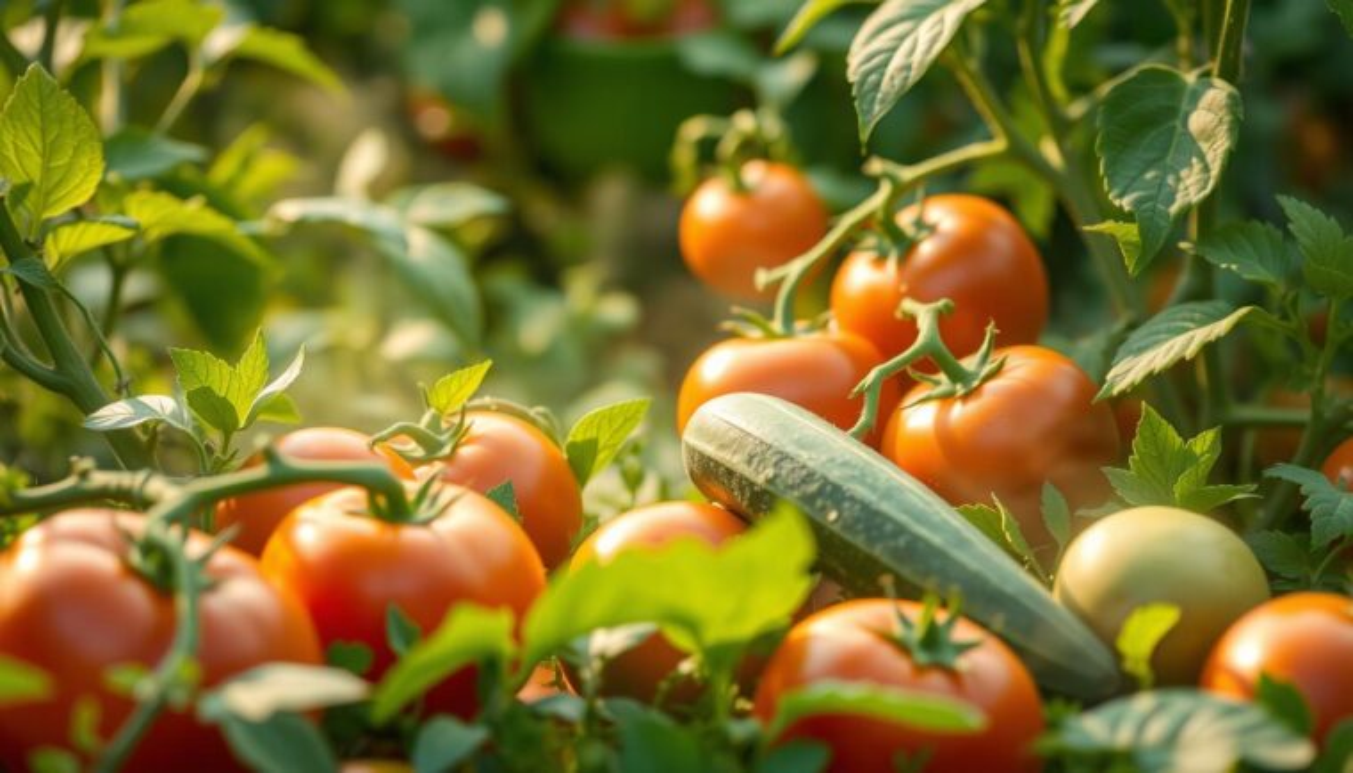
**Question:** Can u tell how long the tomato leaf at (876,707) is
No need to be exact.
**Answer:** It's about 0.05 m long.

**Question:** Verify: width of the cucumber at (885,529) > 0.06 m?
**Answer:** nope

**Question:** Give your best guess for how wide the serrated leaf at (1165,146) is. No need to be exact.
**Answer:** About 0.04 m, judging by the image.

**Question:** Of the two, the green leaf at (684,592) and the serrated leaf at (1165,146), which is closest to the camera?
**Answer:** That's the green leaf.

**Question:** Tell me the width of the yellow-green tomato at (1163,577) in the real world. No need to be exact.
**Answer:** Close to 0.06 m.

**Question:** How far away does the tomato leaf at (876,707) sit from the point where this was shot? No need to be exact.
**Answer:** 0.57 m or so.

